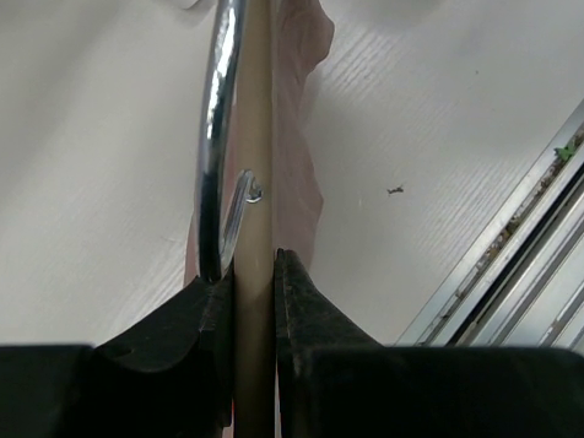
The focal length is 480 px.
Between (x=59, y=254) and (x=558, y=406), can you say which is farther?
(x=59, y=254)

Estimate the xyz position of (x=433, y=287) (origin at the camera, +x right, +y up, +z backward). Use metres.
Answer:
(0.108, -0.052, -0.371)

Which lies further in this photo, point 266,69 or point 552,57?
point 552,57

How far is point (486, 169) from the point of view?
37.7 centimetres

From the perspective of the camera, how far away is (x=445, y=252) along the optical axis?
37.3 cm

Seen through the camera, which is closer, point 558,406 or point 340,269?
point 558,406

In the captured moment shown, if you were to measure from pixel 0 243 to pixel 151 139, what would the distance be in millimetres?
144

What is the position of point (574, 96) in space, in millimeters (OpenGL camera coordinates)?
(224, 97, -382)

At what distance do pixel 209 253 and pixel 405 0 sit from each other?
1.182ft

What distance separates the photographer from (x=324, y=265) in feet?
1.22

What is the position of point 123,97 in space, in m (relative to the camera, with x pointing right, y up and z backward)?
(-0.136, 0.098, -0.378)

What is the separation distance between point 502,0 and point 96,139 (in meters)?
0.35

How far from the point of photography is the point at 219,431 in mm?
91

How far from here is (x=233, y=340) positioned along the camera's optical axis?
0.376ft

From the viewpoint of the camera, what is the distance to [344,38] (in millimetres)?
382

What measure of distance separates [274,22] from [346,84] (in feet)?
0.84

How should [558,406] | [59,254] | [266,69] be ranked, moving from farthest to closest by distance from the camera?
1. [59,254]
2. [266,69]
3. [558,406]

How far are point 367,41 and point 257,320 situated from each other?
1.065 ft

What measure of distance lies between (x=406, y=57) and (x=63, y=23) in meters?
0.28

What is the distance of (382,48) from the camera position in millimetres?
383

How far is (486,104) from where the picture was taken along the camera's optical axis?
0.38m

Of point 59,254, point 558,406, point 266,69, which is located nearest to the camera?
point 558,406

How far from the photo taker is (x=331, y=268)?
370mm
